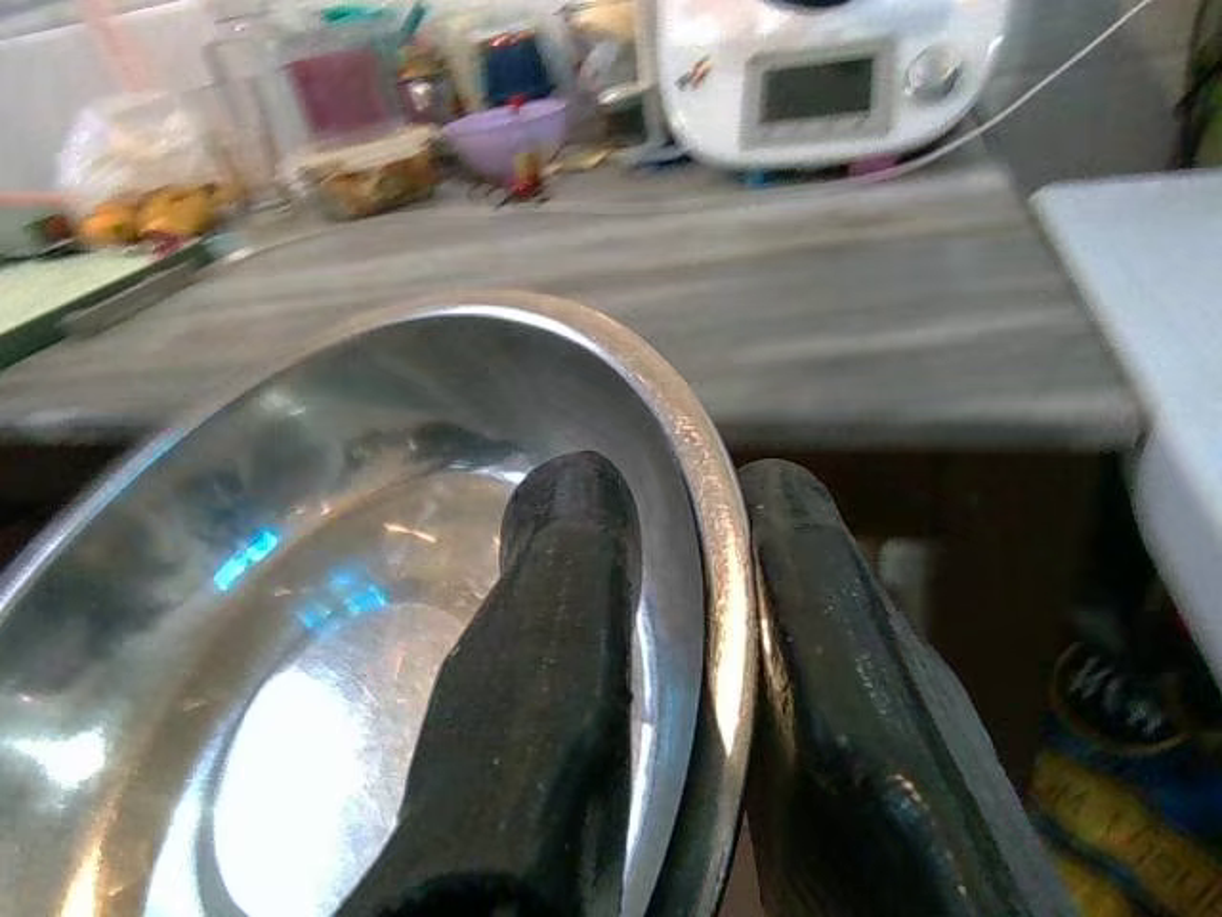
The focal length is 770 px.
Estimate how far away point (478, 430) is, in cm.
15.9
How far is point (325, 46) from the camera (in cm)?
82.9
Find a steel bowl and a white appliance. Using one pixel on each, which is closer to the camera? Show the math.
Steel bowl: pixel (231, 629), depth ≈ 16.4 cm
White appliance: pixel (770, 85), depth ≈ 62.8 cm
Depths: 16.4 < 62.8
Closer to the camera: steel bowl
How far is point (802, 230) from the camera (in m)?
0.517
